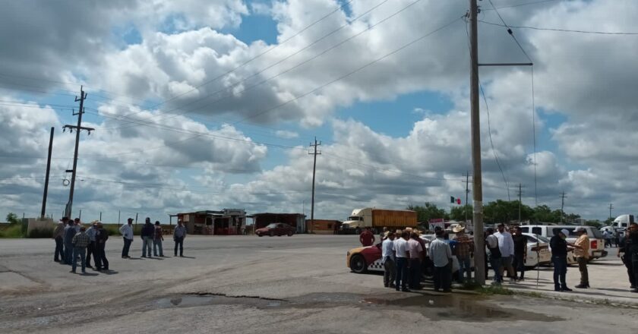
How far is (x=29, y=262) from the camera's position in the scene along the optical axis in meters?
18.4

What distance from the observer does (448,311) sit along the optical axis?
9812 millimetres

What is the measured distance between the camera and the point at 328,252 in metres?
25.9

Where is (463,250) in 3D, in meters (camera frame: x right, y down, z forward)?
(3.74, 2.17, 13.59)

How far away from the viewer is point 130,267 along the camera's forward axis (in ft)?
58.0

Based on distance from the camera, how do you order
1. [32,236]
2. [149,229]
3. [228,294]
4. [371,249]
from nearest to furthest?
[228,294]
[371,249]
[149,229]
[32,236]

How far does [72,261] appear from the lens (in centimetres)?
1650

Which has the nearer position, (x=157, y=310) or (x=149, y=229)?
(x=157, y=310)

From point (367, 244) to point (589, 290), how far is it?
799 centimetres

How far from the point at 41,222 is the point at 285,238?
20.4 meters

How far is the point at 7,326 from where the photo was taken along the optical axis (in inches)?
342

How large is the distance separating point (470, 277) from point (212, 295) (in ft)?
21.4

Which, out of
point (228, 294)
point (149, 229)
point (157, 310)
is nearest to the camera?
point (157, 310)

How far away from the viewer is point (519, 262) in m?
14.8

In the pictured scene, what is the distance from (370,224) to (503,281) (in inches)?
1873

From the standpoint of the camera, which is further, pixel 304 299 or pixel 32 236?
pixel 32 236

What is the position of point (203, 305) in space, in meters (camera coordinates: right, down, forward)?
(-2.33, 2.80, 10.62)

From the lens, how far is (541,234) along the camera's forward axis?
72.4 ft

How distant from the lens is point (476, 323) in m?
8.70

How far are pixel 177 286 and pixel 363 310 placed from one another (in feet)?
19.1

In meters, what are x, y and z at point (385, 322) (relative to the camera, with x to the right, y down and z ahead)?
(1.10, 2.58, 8.68)

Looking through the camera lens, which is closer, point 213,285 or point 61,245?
point 213,285

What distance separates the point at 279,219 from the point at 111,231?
2143 cm
